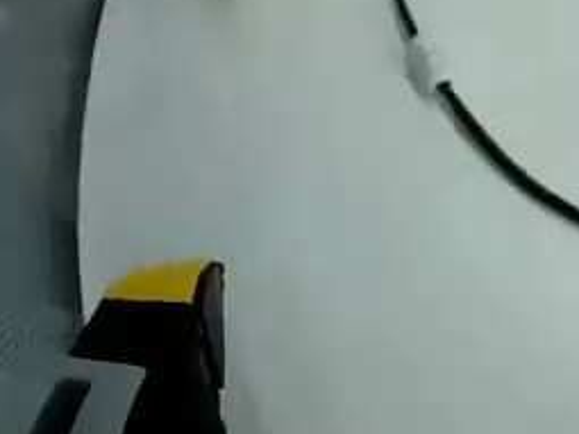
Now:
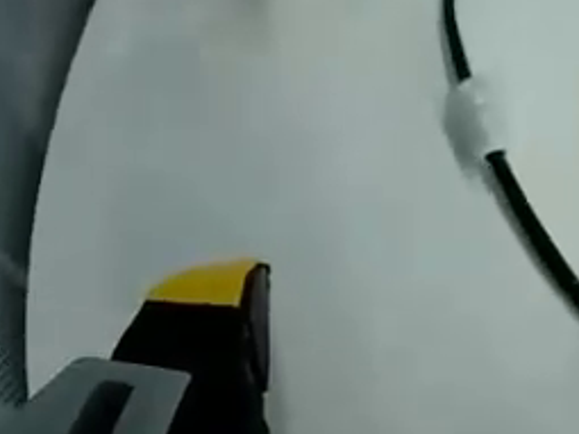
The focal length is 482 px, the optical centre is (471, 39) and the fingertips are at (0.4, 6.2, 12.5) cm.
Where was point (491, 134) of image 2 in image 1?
[438, 71]
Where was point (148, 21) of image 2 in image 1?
[151, 30]
